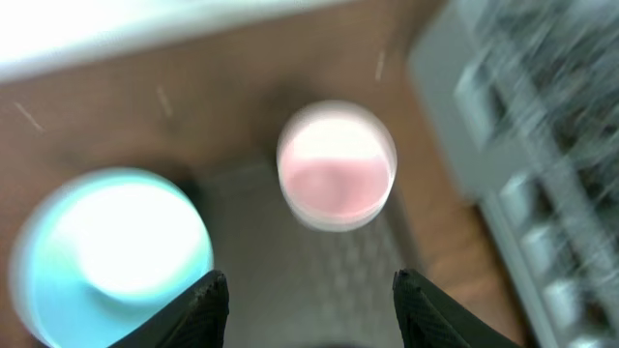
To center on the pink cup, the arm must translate right.
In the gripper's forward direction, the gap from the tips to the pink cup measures 14 centimeters.
